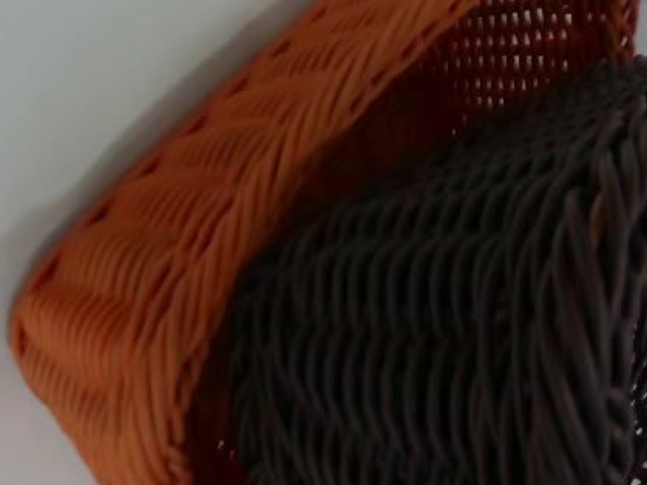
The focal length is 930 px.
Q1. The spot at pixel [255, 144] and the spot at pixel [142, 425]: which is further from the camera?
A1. The spot at pixel [255, 144] sits farther back.

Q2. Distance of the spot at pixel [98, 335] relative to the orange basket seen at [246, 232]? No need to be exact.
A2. About 45 millimetres.

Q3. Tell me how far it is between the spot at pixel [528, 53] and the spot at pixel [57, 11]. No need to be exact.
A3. About 215 millimetres, straight-line.

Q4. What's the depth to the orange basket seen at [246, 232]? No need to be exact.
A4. The orange basket seen at [246, 232] sits about 228 millimetres away.

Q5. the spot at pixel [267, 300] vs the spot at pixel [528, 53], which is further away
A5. The spot at pixel [528, 53] is farther.

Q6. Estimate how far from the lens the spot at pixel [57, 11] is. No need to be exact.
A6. Close to 262 millimetres.

